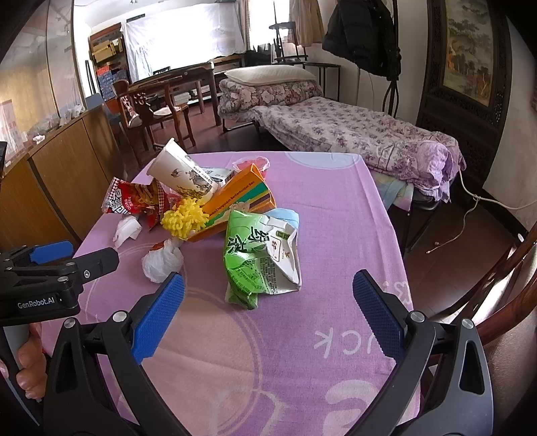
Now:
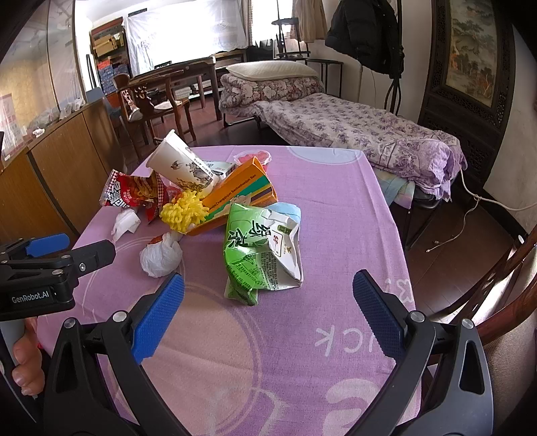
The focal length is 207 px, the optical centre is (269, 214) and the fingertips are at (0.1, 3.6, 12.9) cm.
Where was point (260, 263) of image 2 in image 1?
[259, 268]
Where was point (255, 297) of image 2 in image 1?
[255, 301]
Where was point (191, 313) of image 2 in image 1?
[193, 318]
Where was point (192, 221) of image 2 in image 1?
[193, 228]
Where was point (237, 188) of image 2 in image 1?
[236, 195]
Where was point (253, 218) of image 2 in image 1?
[252, 225]
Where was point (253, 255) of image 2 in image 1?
[252, 260]
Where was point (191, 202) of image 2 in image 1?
[191, 209]
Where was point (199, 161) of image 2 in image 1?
[198, 169]
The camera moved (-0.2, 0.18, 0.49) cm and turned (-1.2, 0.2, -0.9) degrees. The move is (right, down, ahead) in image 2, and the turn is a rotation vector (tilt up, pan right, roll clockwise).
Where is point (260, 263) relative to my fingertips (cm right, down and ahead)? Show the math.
In image 1: (259, 268)
Lens distortion: small
With the camera's turn undone = (259, 268) rotated by (1.2, -0.2, 0.9) degrees = (258, 263)
Parallax in x = 258 - 260 = -2 px, too small to triangulate
Depth: about 16.5 cm
Right of the camera = (x - centre x) * depth / focal length = (260 - 269) * 16.5 / 207 = -0.7 cm
Down from the camera = (y - centre y) * depth / focal length = (263 - 214) * 16.5 / 207 = 3.9 cm
From the fingertips = (right, down, depth) - fingertips = (-0.7, 3.9, 16.5) - (0.1, 3.6, 12.9) = (-0.8, 0.3, 3.6) cm
Between the fingers? no
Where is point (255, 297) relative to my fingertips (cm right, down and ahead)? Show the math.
In image 1: (255, 301)
Lens distortion: small
With the camera's turn undone = (255, 301) rotated by (1.2, -0.2, 0.9) degrees = (253, 296)
Parallax in x = 253 - 255 = -2 px, too small to triangulate
Depth: about 16.0 cm
Right of the camera: about -1.2 cm
Down from the camera: about 6.8 cm
From the fingertips = (right, down, depth) - fingertips = (-1.2, 6.8, 16.0) - (0.1, 3.6, 12.9) = (-1.3, 3.2, 3.1) cm
Between the fingers? no
